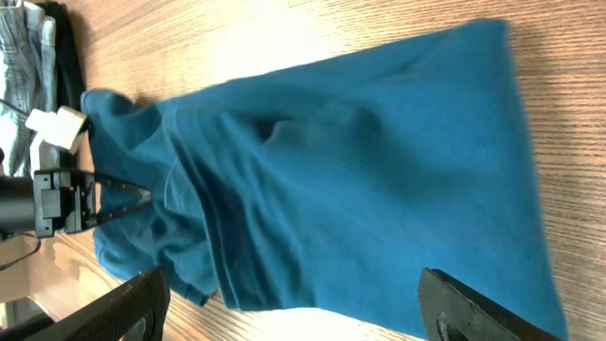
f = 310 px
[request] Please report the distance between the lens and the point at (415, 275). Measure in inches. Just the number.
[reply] 7.8
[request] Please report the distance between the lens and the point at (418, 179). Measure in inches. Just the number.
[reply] 7.4
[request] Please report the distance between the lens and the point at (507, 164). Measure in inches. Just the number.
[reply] 6.4
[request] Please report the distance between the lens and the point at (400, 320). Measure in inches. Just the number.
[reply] 8.1
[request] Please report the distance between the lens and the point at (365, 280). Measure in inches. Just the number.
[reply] 8.6
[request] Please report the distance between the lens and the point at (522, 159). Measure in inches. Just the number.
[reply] 6.3
